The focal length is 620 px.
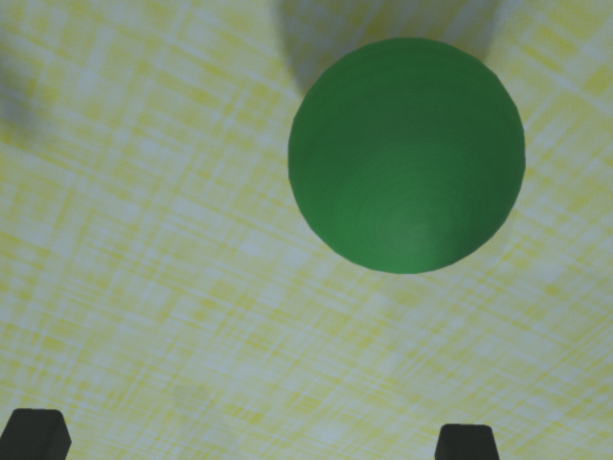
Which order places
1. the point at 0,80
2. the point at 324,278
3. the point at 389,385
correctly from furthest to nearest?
the point at 389,385
the point at 324,278
the point at 0,80

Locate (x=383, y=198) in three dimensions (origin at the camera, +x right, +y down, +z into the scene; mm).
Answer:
(12, -5, 96)

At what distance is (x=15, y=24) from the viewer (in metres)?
0.120

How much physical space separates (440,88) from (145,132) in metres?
0.069

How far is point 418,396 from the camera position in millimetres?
192

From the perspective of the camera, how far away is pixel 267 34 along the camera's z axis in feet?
0.399

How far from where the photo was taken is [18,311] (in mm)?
169

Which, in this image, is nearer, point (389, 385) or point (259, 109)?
point (259, 109)

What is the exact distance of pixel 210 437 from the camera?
20.5 cm

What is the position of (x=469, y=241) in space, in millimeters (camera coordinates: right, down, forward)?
(27, 2, 102)

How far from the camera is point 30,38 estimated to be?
122 millimetres

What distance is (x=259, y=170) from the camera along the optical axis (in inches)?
5.55

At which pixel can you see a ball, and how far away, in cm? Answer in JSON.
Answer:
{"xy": [406, 155], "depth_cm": 9.3}

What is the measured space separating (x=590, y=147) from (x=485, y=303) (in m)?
0.050

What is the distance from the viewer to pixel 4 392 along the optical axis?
0.625 ft

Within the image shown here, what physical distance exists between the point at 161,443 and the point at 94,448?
0.078ft

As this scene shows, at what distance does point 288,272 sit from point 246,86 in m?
0.052

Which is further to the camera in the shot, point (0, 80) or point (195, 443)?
point (195, 443)
